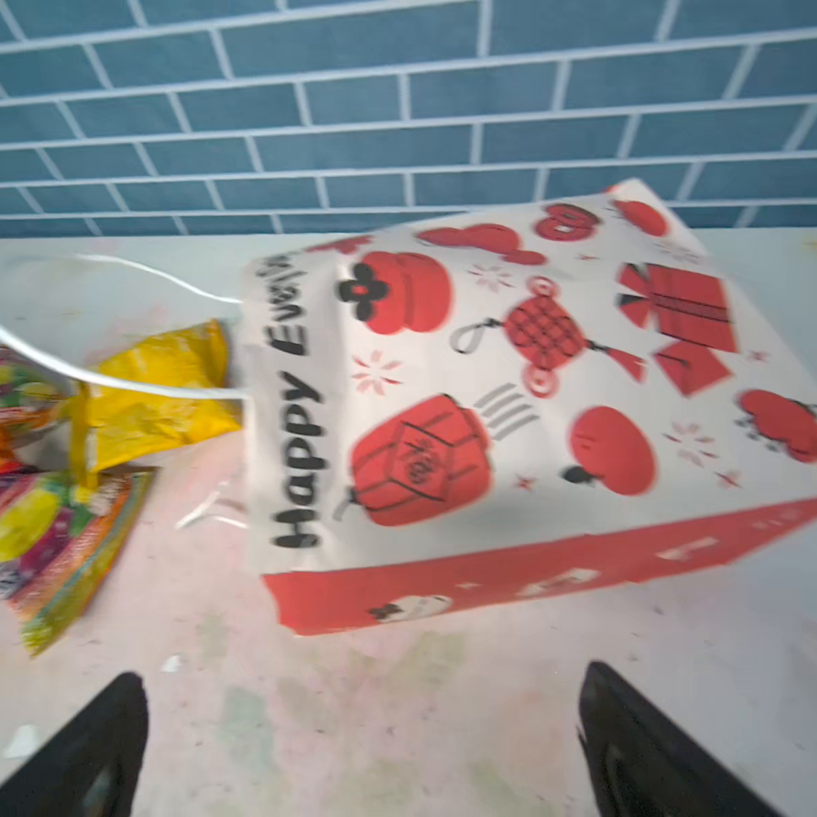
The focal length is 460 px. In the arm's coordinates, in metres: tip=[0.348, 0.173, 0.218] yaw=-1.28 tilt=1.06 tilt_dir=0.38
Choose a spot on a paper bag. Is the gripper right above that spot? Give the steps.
Paper bag: pixel (505, 395)
Spot straight below the gripper: (410, 731)
Error right in the picture ≈ 0.059 m
Error up in the picture ≈ 0.113 m
Picture right, in the arm's axes = (cos(yaw), sin(yaw)) = (cos(-1.28), sin(-1.28)) = (0.287, -0.958)
Picture up, in the arm's axes = (-sin(yaw), cos(yaw)) = (0.958, 0.287)
Move = error right × picture right + error up × picture up = 0.059 × (0.287, -0.958) + 0.113 × (0.958, 0.287) = (0.125, -0.024) m
Goal = tip + move = (0.348, 0.173) + (0.125, -0.024) = (0.473, 0.149) m
Distance to move = √(0.125² + (-0.024)²) = 0.127 m
Lined up (within 0.02 m)? 0.127 ≥ 0.02, so no
